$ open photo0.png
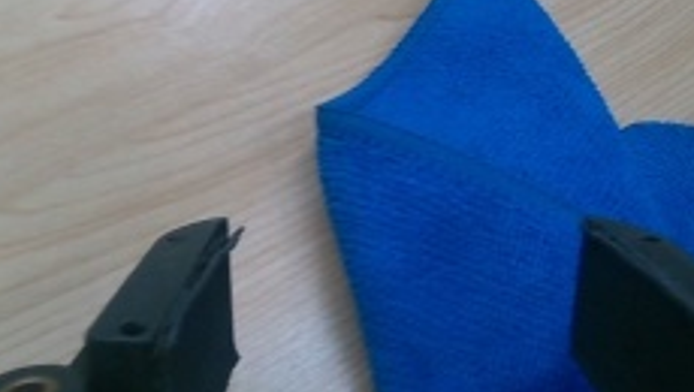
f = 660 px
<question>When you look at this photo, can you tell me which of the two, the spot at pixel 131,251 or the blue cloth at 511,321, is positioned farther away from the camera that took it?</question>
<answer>The spot at pixel 131,251.</answer>
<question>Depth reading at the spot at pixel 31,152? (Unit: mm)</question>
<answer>156mm.</answer>
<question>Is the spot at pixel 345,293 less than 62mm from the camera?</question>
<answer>No.</answer>
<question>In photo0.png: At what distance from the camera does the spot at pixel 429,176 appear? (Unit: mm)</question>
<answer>132mm.</answer>
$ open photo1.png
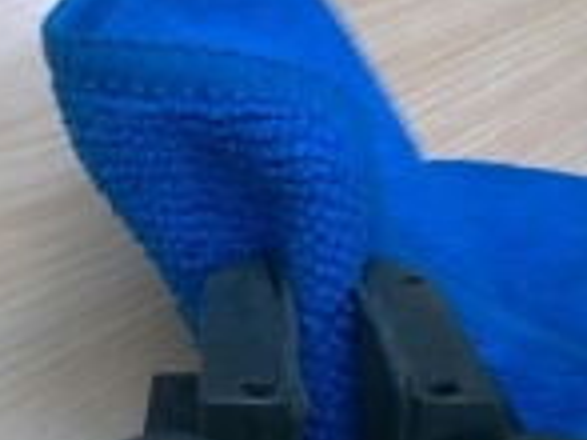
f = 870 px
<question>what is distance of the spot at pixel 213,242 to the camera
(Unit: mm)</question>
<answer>112mm.</answer>
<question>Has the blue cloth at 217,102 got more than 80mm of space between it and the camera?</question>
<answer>Yes.</answer>
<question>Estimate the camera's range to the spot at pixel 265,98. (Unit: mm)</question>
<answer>101mm.</answer>
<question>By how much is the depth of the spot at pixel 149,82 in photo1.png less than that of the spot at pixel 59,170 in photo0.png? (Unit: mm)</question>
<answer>51mm.</answer>
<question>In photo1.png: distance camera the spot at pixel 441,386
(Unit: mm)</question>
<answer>81mm.</answer>
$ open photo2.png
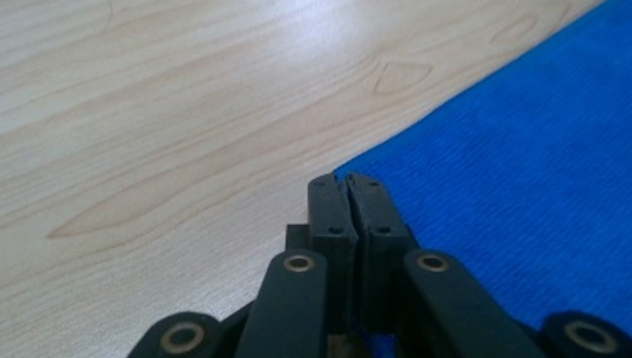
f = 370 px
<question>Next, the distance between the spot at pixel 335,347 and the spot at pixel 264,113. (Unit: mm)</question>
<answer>89mm.</answer>
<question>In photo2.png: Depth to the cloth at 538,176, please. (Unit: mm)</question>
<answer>121mm.</answer>
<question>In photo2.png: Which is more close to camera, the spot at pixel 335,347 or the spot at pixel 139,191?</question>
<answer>The spot at pixel 335,347.</answer>
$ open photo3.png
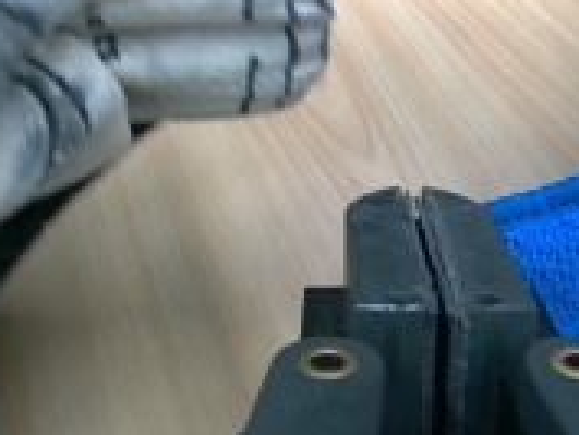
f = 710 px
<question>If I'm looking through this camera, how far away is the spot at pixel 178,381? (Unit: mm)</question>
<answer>190mm.</answer>
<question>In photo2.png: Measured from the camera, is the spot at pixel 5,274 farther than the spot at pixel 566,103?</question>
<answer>No.</answer>
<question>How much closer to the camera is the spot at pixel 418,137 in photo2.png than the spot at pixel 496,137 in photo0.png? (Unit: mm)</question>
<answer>33mm.</answer>
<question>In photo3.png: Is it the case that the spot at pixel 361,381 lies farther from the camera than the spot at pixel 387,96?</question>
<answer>No.</answer>
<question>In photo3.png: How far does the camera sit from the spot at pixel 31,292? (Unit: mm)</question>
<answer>212mm.</answer>
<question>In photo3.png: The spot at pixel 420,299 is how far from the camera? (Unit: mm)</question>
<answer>79mm.</answer>
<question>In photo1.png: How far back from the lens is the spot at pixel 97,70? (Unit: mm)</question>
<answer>104mm.</answer>
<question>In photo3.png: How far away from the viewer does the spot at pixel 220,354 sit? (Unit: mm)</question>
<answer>194mm.</answer>
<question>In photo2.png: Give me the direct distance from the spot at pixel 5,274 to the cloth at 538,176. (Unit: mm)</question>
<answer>167mm.</answer>
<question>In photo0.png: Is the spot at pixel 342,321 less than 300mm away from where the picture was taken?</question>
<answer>Yes.</answer>
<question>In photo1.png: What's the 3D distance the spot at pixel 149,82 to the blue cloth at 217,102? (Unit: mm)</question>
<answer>9mm.</answer>
